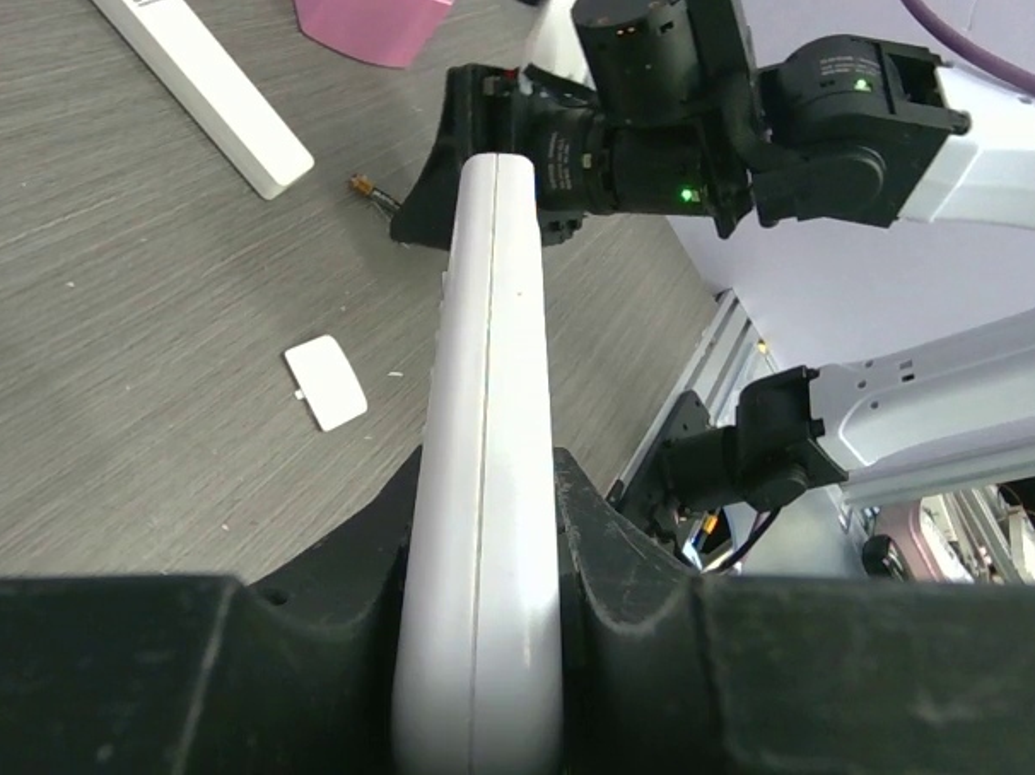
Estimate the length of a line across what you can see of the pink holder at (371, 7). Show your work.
True span ≈ 10.0 cm
Edges: (298, 11), (446, 11)
Span in the image = 446 − 298 = 148 px
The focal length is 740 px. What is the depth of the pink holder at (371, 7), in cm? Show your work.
Depth = focal length × true span / span in the image = 740 × 10.0 / 148 = 50.0 cm
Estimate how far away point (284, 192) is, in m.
0.428
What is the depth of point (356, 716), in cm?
6.7
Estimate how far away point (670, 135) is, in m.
0.354
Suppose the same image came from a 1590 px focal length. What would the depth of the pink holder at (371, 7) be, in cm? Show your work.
Depth = focal length × true span / span in the image = 1590 × 10.0 / 148 = 107.4 cm
